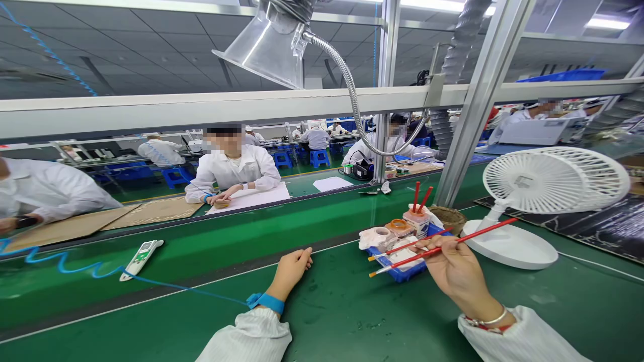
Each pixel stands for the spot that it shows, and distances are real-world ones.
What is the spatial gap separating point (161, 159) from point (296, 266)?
4576 millimetres

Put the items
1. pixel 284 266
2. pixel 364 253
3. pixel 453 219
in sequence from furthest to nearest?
pixel 453 219
pixel 364 253
pixel 284 266

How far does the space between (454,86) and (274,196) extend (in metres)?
0.827

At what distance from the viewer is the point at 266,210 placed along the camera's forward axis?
2.334 ft

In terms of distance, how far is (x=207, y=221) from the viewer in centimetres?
63.4

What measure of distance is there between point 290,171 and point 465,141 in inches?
182.99

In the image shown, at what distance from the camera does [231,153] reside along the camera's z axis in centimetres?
92.9

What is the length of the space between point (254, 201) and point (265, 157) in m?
0.383

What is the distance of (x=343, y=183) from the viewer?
2.992 ft

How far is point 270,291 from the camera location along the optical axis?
29.7 centimetres

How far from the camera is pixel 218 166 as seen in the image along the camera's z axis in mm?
937

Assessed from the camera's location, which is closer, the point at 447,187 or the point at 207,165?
the point at 447,187

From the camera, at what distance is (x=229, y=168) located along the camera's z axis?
95.8 cm

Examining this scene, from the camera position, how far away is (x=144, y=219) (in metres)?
0.719

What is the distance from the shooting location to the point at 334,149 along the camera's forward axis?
5952mm

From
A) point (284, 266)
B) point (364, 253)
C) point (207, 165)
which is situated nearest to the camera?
point (284, 266)

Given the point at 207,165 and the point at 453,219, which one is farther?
the point at 207,165

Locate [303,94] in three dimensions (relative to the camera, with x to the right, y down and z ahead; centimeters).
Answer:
(-3.2, -19.4, 26.8)

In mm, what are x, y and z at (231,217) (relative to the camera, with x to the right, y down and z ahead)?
(-391, 215, 668)

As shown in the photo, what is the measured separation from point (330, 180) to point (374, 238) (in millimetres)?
636

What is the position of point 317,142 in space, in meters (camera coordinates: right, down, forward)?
(-0.108, -1.237, 3.857)

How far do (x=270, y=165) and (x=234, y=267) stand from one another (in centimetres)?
71.5
